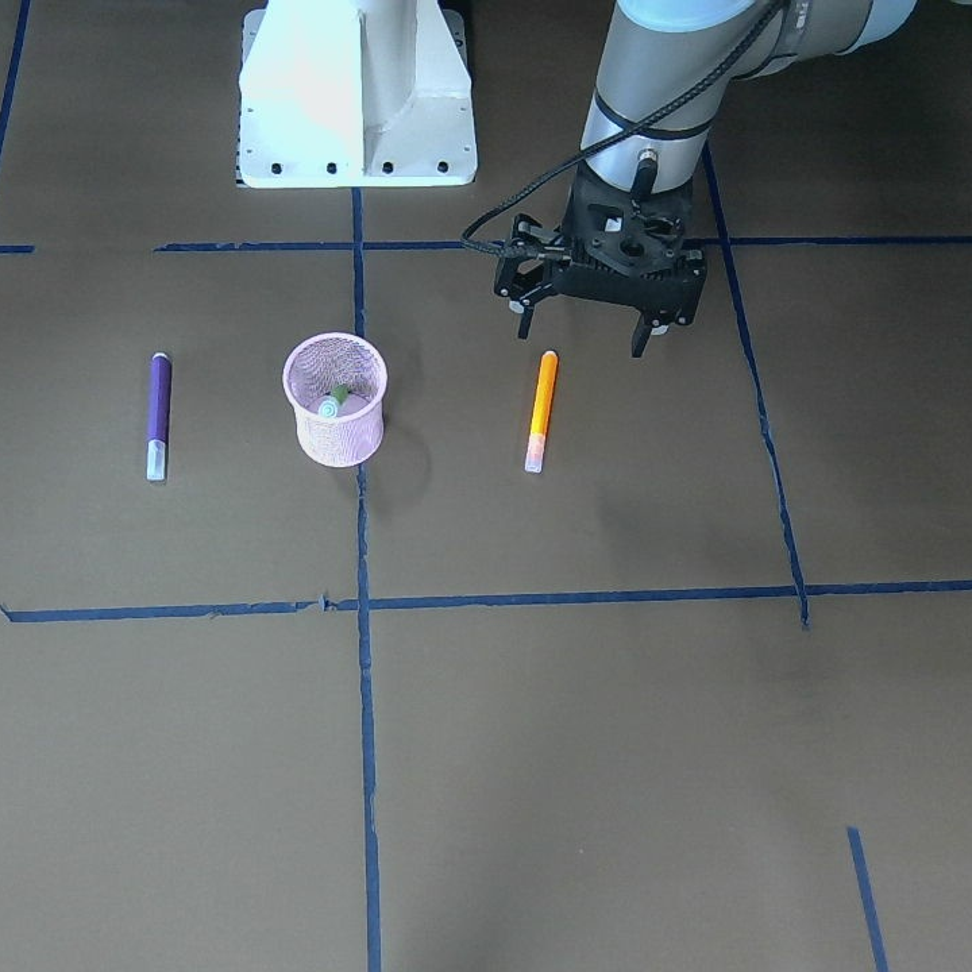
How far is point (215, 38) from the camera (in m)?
1.115
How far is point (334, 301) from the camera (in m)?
0.965
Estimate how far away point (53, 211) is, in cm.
99.8
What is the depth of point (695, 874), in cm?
75.6
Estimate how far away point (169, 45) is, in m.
1.111
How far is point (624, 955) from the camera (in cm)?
72.9
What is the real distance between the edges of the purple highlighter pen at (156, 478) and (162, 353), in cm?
13.0
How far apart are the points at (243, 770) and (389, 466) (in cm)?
30.3
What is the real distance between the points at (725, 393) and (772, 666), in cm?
28.1
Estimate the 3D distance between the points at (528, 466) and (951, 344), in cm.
48.0
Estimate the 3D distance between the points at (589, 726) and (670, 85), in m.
0.511
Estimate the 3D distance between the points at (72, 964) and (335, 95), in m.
0.858
